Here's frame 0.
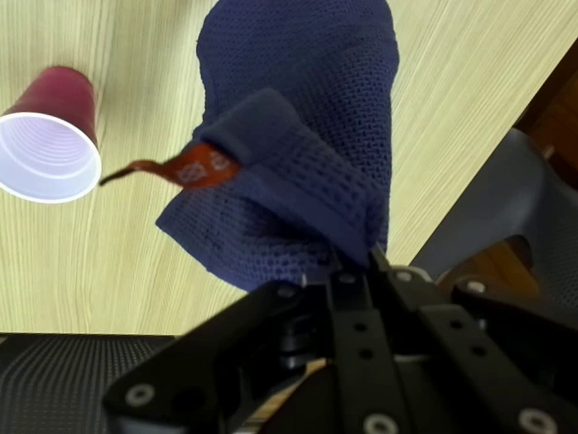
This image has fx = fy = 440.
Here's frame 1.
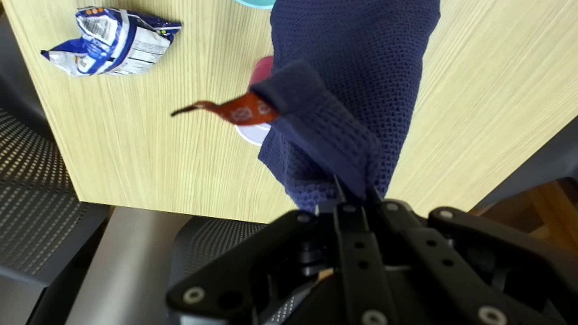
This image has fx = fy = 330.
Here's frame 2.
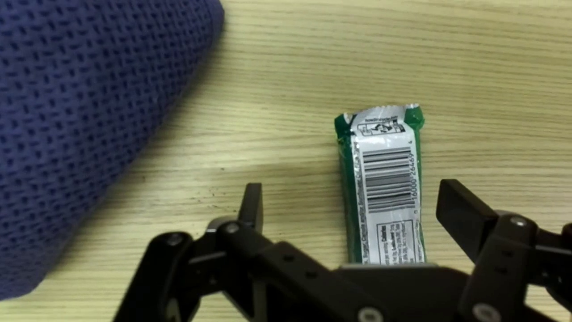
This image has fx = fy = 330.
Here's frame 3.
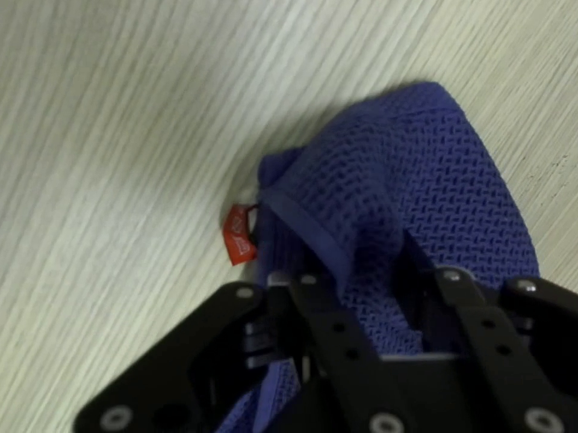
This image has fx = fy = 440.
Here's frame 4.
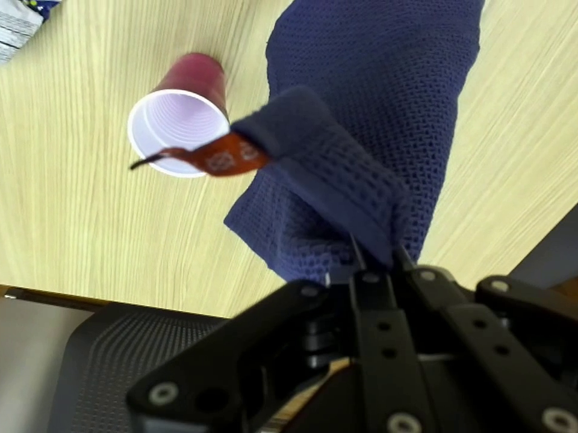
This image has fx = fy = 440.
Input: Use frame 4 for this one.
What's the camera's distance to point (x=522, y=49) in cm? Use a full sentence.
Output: The distance between the camera and point (x=522, y=49) comes out to 46.6cm.
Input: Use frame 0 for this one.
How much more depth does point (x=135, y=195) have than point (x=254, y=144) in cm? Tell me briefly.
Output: The depth offset of point (x=135, y=195) relative to point (x=254, y=144) is 39.2cm.
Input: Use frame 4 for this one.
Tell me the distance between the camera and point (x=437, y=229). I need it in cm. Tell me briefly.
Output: Looking through the camera, point (x=437, y=229) is about 64.9cm away.
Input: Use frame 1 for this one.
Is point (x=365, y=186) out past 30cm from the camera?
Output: nope
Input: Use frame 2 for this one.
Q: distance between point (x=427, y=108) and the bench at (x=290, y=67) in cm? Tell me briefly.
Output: Point (x=427, y=108) and the bench at (x=290, y=67) are 8.4cm apart.
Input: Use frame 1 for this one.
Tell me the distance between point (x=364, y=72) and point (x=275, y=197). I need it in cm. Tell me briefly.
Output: The straight-line distance between point (x=364, y=72) and point (x=275, y=197) is 59.6cm.
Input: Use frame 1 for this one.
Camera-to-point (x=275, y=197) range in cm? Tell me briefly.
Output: The camera sees point (x=275, y=197) at a depth of 75.6cm.
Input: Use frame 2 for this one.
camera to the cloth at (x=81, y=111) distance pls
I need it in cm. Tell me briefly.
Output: The depth of the cloth at (x=81, y=111) is 11.6cm.
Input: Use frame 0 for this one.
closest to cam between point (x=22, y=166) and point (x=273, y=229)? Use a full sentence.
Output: Comparing point (x=22, y=166) and point (x=273, y=229), the smaller distance from the camera belongs to point (x=273, y=229).
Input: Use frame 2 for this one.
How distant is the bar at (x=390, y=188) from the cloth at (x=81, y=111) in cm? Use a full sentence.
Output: Going straight from the cloth at (x=81, y=111) to the bar at (x=390, y=188) covers 13.9cm.
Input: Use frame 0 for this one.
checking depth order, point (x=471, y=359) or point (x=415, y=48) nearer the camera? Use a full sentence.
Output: Of point (x=471, y=359) and point (x=415, y=48), the shallower in depth is point (x=471, y=359).
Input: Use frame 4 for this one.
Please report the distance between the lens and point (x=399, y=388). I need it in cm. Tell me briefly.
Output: The camera is separated from point (x=399, y=388) by 7.8cm.
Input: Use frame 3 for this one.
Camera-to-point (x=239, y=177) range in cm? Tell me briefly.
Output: Point (x=239, y=177) appears at a camera distance of 17.9cm.
